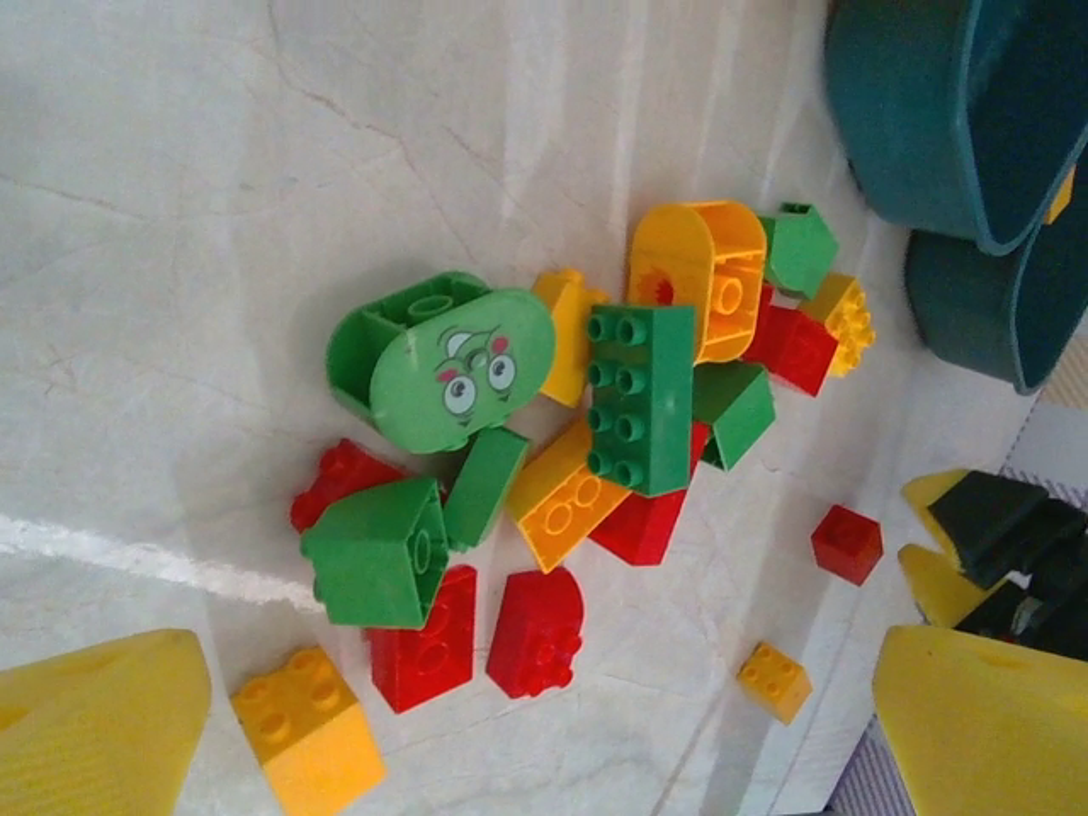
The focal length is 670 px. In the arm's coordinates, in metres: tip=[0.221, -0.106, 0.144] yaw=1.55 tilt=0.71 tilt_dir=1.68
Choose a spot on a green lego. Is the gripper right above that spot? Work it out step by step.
Green lego: pixel (640, 344)
Where the gripper would land: (235, 410)
Gap right in the picture ~ 0.112 m
Gap up in the picture ~ 0.007 m
Picture right, in the arm's axes = (cos(yaw), sin(yaw)) = (cos(1.55), sin(1.55)) = (0.021, 1.000)
Picture up, in the arm's axes = (-sin(yaw), cos(yaw)) = (-1.000, 0.021)
Move = gap right * picture right + gap up * picture up = 0.112 * (0.021, 1.000) + 0.007 * (-1.000, 0.021) = (-0.005, 0.112) m
Goal = tip + move = (0.221, -0.106) + (-0.005, 0.112) = (0.216, 0.006) m
Length of the move = sqrt((-0.005)**2 + 0.112**2) = 0.112 m
Lined up (within 0.02 m)? 0.112 >= 0.02, so no
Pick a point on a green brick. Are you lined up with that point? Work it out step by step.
Green brick: pixel (497, 454)
Where the gripper would land: (235, 410)
Gap right in the picture ~ 0.068 m
Gap up in the picture ~ -0.025 m
Picture right, in the arm's axes = (cos(yaw), sin(yaw)) = (cos(1.55), sin(1.55)) = (0.021, 1.000)
Picture up, in the arm's axes = (-sin(yaw), cos(yaw)) = (-1.000, 0.021)
Move = gap right * picture right + gap up * picture up = 0.068 * (0.021, 1.000) + (-0.025) * (-1.000, 0.021) = (0.026, 0.067) m
Goal = tip + move = (0.221, -0.106) + (0.026, 0.067) = (0.247, -0.039) m
Length of the move = sqrt(0.026**2 + 0.067**2) = 0.072 m
Lined up (within 0.02 m)? 0.072 >= 0.02, so no
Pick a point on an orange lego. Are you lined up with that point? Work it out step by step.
Orange lego: pixel (303, 721)
Where the gripper would land: (235, 410)
Gap right in the picture ~ -0.004 m
Gap up in the picture ~ -0.092 m
Picture right, in the arm's axes = (cos(yaw), sin(yaw)) = (cos(1.55), sin(1.55)) = (0.021, 1.000)
Picture up, in the arm's axes = (-sin(yaw), cos(yaw)) = (-1.000, 0.021)
Move = gap right * picture right + gap up * picture up = -0.004 * (0.021, 1.000) + (-0.092) * (-1.000, 0.021) = (0.092, -0.006) m
Goal = tip + move = (0.221, -0.106) + (0.092, -0.006) = (0.313, -0.112) m
Length of the move = sqrt(0.092**2 + (-0.006)**2) = 0.092 m
Lined up (within 0.02 m)? 0.092 >= 0.02, so no
